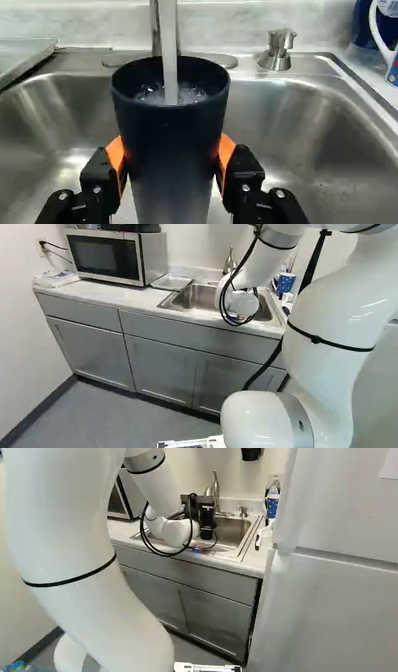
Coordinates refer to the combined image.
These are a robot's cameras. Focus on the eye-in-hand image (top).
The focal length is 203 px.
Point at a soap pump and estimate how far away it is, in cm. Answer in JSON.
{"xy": [277, 52], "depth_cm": 33.8}
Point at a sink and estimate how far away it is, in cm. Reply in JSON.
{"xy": [314, 143], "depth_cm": 31.1}
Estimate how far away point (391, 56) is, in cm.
29.1
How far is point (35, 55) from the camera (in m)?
0.388
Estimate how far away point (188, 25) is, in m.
0.423
